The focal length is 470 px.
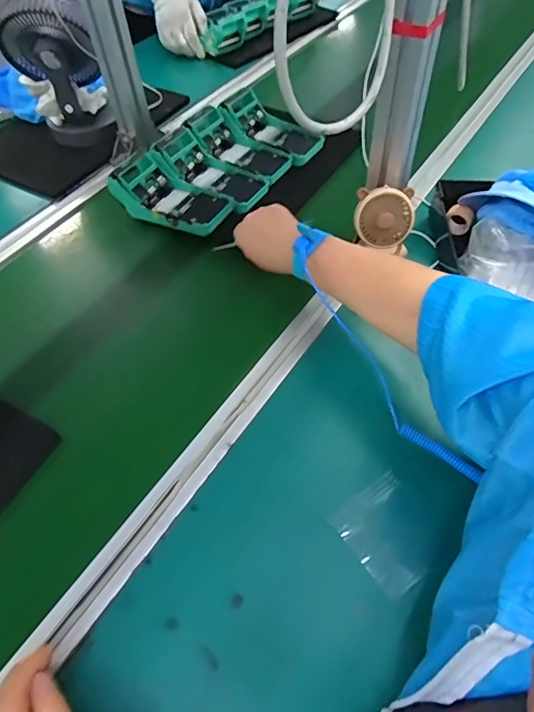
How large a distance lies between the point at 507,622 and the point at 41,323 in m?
0.67

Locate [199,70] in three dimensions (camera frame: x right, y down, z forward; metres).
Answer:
(-0.138, -0.581, 0.962)

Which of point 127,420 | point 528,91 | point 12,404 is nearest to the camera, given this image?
point 12,404

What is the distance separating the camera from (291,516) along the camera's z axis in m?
0.43

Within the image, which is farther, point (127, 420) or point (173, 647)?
point (127, 420)

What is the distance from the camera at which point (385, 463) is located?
45.2 cm

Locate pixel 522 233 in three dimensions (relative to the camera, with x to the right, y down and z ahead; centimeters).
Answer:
(29.5, -14.1, 54.5)

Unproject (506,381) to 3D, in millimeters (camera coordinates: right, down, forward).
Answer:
(156, 17, 307)

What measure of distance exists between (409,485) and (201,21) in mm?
993

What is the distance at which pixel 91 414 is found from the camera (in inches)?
27.67

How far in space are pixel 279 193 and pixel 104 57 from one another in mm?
365

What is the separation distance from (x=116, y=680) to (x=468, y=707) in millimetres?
263

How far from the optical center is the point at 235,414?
19.96 inches

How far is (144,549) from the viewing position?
0.43 m

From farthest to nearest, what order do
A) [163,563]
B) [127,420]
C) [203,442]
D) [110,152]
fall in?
[110,152] > [127,420] > [203,442] > [163,563]

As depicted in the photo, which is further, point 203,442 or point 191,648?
point 203,442

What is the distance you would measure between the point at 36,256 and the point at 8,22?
12.95 inches

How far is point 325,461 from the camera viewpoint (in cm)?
46.0

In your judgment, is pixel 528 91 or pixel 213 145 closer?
pixel 213 145

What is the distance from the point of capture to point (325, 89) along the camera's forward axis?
1.27 metres

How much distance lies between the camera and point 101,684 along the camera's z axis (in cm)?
36.1

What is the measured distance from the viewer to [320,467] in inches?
18.00

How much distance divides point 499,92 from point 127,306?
2.977 ft
